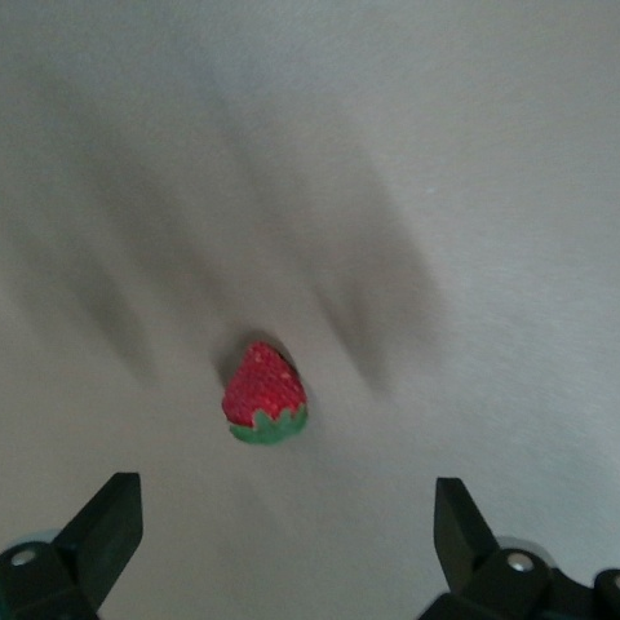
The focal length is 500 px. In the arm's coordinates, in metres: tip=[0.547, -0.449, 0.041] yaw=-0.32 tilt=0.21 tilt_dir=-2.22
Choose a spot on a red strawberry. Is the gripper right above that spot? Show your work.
Red strawberry: pixel (262, 403)
Spot straight below the gripper: (303, 431)
Error right in the picture: about -0.014 m
Error up in the picture: about 0.022 m
Picture right, in the arm's axes = (cos(yaw), sin(yaw)) = (cos(-0.32), sin(-0.32)) = (0.949, -0.315)
Picture up, in the arm's axes = (-sin(yaw), cos(yaw)) = (0.315, 0.949)
Move = error right * picture right + error up * picture up = -0.014 * (0.949, -0.315) + 0.022 * (0.315, 0.949) = (-0.006, 0.025) m
Goal = tip + move = (0.547, -0.449) + (-0.006, 0.025) = (0.541, -0.424) m
Length of the move = sqrt((-0.006)^2 + 0.025^2) = 0.026 m
Lined up (within 0.02 m)? 0.026 >= 0.02, so no
